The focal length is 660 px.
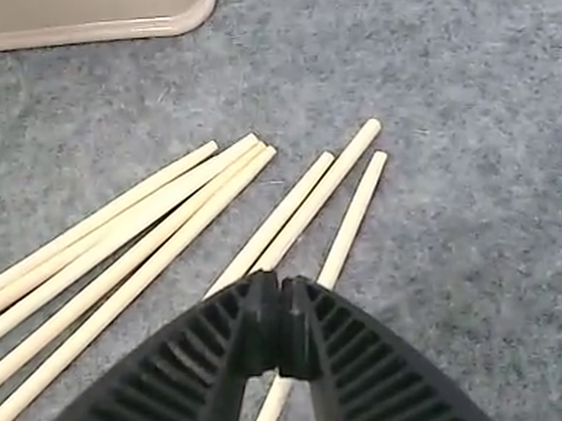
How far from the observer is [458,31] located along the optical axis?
24.5 centimetres

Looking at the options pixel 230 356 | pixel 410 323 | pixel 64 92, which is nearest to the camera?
pixel 230 356

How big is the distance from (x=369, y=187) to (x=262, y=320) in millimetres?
110

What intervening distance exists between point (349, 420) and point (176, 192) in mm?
153

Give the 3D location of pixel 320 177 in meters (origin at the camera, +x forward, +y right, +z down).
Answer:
(0.229, 0.014, -0.011)

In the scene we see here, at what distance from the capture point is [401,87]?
239mm

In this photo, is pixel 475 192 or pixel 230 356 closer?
pixel 230 356

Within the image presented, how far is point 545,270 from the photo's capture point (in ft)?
0.67

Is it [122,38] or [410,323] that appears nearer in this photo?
[410,323]

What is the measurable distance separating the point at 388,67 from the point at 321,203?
0.06 meters

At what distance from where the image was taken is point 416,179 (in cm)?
22.3

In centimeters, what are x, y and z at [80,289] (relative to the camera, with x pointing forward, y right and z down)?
(22.9, -6.8, 2.7)

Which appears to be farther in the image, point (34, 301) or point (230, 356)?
point (34, 301)

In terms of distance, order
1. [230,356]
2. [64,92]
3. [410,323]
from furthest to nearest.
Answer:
1. [64,92]
2. [410,323]
3. [230,356]

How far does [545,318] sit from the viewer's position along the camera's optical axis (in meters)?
0.20

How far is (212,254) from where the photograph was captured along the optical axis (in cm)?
22.5

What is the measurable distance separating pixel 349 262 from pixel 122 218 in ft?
0.27

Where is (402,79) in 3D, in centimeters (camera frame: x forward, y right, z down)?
(24.1, 4.5, -4.9)

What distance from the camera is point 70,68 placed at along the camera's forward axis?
270 millimetres

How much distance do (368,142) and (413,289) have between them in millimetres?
55

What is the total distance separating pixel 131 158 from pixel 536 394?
15.8 centimetres

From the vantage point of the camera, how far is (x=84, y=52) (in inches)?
10.73

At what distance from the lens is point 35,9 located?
0.847ft
